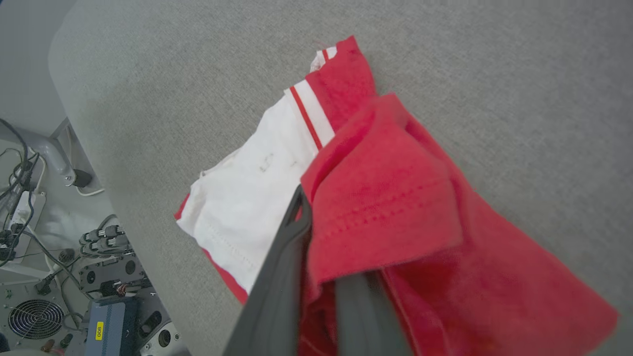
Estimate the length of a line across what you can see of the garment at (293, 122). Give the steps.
Real size: about 18.3 cm
Edge pixels: (209, 257), (347, 38)
Apparent size = sqrt((347 - 209)^2 + (257 - 38)^2) = 259 px
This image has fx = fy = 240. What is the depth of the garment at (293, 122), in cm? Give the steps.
Depth = focal length * real size / apparent size = 240 * 18.3 / 259 = 17.0 cm
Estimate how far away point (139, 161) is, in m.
0.241
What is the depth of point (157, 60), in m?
0.257
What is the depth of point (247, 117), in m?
0.206
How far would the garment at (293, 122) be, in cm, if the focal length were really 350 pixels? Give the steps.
Depth = focal length * real size / apparent size = 350 * 18.3 / 259 = 24.7 cm
